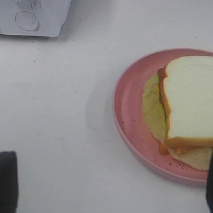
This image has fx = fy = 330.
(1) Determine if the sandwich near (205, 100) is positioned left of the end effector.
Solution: no
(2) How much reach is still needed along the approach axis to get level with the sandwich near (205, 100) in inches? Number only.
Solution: 9.9
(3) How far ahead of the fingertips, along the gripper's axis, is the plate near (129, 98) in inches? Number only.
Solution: 12.2
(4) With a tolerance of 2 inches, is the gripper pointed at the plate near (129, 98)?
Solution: no
